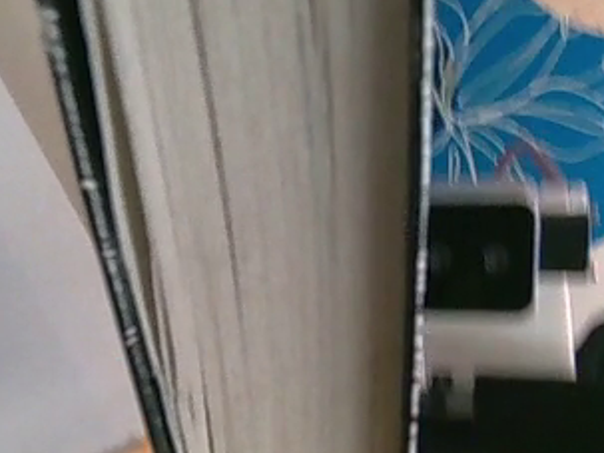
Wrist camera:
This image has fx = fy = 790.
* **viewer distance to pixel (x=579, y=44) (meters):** 0.68
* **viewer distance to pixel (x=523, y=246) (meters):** 0.25
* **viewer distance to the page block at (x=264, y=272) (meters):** 0.05
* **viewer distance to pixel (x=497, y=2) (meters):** 0.71
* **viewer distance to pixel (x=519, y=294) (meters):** 0.25
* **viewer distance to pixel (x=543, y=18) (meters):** 0.69
